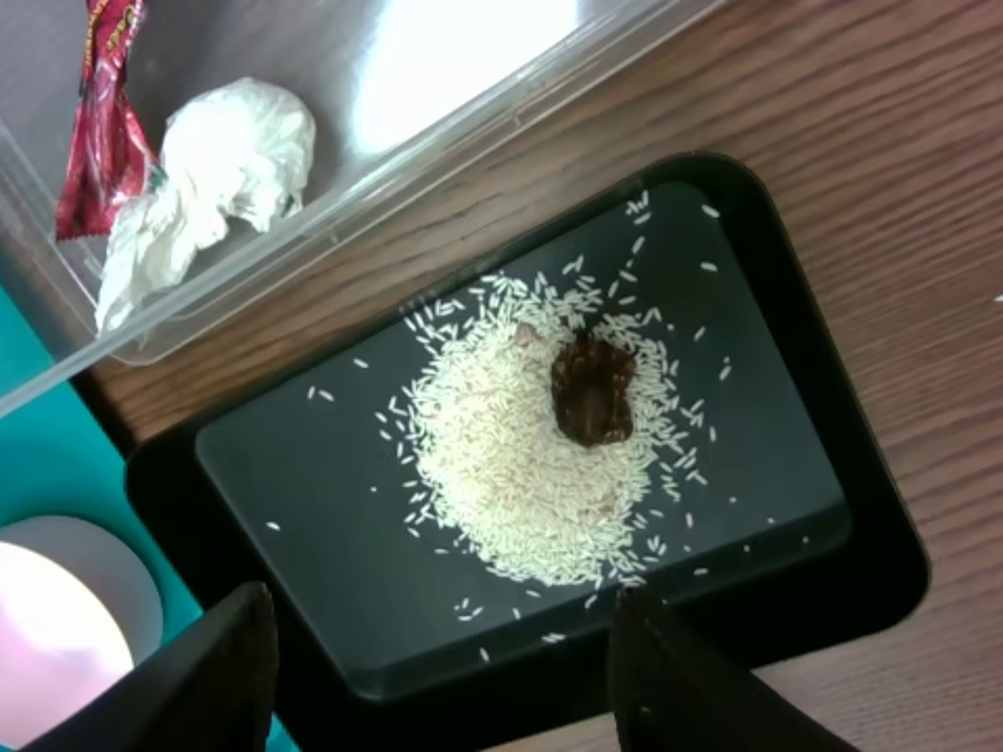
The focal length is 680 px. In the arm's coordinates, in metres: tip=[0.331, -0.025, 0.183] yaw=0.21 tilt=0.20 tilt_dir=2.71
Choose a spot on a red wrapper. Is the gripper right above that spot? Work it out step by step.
Red wrapper: at (113, 159)
Going straight down, the gripper lands at: (517, 319)
Error right in the picture ≈ -0.153 m
Error up in the picture ≈ 0.061 m
Picture right, in the arm's axes = (cos(yaw), sin(yaw)) = (cos(0.21), sin(0.21)) = (0.978, 0.208)
Picture up, in the arm's axes = (-sin(yaw), cos(yaw)) = (-0.208, 0.978)
Move = error right × picture right + error up × picture up = -0.153 × (0.978, 0.208) + 0.061 × (-0.208, 0.978) = (-0.162, 0.028) m
Goal = tip + move = (0.331, -0.025) + (-0.162, 0.028) = (0.169, 0.003) m
Distance to move = √((-0.162)² + 0.028²) = 0.164 m
Lined up (within 0.02 m)? 0.164 ≥ 0.02, so no
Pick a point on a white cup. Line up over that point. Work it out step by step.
White cup: at (30, 598)
Going straight down, the gripper lands at: (517, 319)
Error right in the picture ≈ -0.245 m
Error up in the picture ≈ -0.154 m
Picture right, in the arm's axes = (cos(yaw), sin(yaw)) = (cos(0.21), sin(0.21)) = (0.978, 0.208)
Picture up, in the arm's axes = (-sin(yaw), cos(yaw)) = (-0.208, 0.978)
Move = error right × picture right + error up × picture up = -0.245 × (0.978, 0.208) + (-0.154) × (-0.208, 0.978) = (-0.208, -0.202) m
Goal = tip + move = (0.331, -0.025) + (-0.208, -0.202) = (0.123, -0.227) m
Distance to move = √((-0.208)² + (-0.202)²) = 0.290 m
Lined up before moving (within 0.02 m)? 0.290 ≥ 0.02, so no
